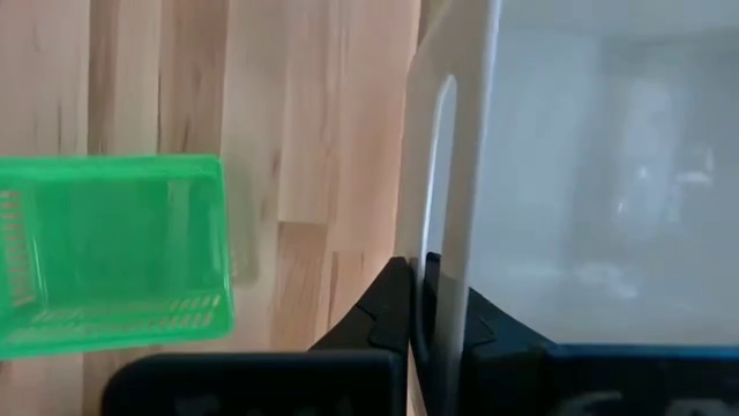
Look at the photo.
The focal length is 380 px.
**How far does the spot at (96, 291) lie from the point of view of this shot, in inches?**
Approximately 10.6 in.

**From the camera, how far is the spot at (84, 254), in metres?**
Approximately 0.266 m.

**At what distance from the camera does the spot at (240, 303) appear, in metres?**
Approximately 0.292 m.

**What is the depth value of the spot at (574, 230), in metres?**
Approximately 0.172 m.

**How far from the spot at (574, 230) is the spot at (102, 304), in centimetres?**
Approximately 30.8 cm.

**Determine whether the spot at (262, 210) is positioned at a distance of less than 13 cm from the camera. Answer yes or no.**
No.

